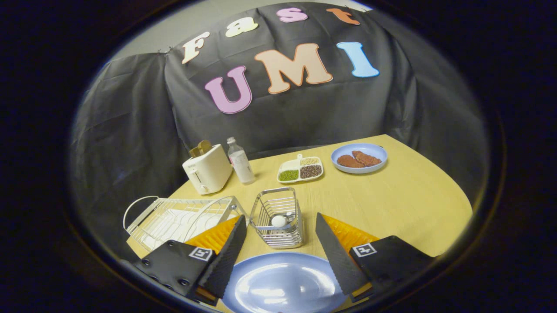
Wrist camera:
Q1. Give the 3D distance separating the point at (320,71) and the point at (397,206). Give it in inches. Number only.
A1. 28.5

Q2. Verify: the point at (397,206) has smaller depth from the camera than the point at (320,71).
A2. yes

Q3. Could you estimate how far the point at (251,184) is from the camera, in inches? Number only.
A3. 19.8

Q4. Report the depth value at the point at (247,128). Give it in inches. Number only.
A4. 30.8

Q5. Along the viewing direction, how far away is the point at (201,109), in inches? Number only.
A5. 30.2

